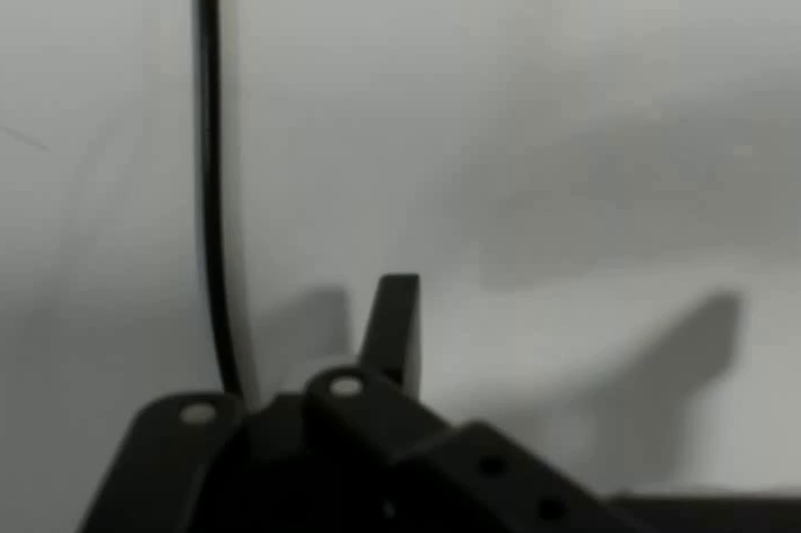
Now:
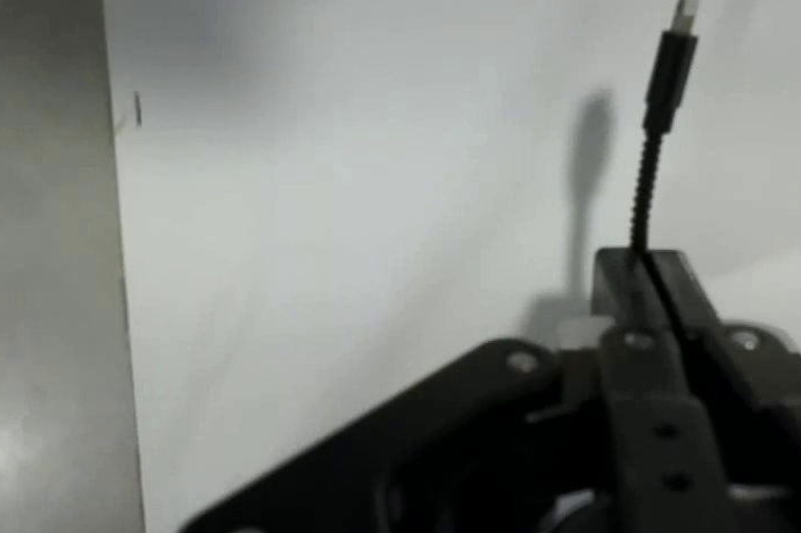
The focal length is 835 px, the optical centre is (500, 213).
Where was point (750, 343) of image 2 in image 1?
on the gripper
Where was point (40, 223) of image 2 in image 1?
out of view
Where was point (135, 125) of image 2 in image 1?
out of view
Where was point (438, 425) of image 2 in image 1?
on the gripper
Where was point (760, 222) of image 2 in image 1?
out of view
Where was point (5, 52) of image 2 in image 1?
out of view
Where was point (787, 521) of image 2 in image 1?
on the gripper
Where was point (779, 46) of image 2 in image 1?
out of view
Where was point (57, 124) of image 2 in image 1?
out of view
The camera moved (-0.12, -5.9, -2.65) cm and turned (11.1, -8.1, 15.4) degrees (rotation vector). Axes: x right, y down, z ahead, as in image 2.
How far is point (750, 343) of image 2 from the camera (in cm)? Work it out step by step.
Match in image 1: it moves with the camera, so can't triangulate
Estimated depth: about 12.7 cm
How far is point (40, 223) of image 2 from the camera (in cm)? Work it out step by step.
Match in image 1: out of view, so can't triangulate
Estimated depth: about 19.5 cm
